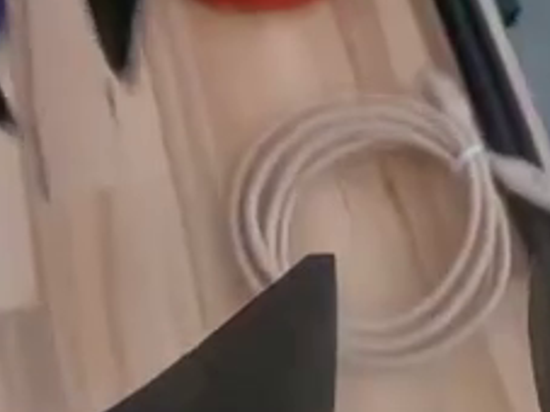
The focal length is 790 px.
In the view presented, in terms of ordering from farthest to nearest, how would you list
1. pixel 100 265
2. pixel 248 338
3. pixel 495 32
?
pixel 495 32, pixel 100 265, pixel 248 338

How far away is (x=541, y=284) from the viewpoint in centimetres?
10.0

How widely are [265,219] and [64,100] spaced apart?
12.1 centimetres

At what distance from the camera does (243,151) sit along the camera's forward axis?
427 mm

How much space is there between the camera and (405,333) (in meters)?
0.404

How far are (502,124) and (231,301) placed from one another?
0.184 metres

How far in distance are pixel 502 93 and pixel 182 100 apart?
18.3 centimetres

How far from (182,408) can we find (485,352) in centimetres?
36.8

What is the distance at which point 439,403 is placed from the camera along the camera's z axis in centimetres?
39.6

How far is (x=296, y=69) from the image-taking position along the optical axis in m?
0.448

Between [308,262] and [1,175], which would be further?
[1,175]

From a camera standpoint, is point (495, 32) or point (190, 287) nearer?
point (190, 287)

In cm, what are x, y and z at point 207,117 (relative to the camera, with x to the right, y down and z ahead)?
(-3.5, -4.8, 43.0)

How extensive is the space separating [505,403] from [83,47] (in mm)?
291

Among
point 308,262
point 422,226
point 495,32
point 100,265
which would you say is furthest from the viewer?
point 495,32

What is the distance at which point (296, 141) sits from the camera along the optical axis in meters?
0.433

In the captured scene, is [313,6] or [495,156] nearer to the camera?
[495,156]

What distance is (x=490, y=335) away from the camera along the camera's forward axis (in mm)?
412

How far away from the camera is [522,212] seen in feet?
1.416

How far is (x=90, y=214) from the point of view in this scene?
1.321 ft

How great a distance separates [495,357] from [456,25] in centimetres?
19.7

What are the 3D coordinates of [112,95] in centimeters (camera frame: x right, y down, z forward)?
(-8.4, -5.9, 42.6)

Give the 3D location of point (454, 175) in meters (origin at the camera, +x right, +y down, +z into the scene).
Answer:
(0.103, -0.017, 0.439)
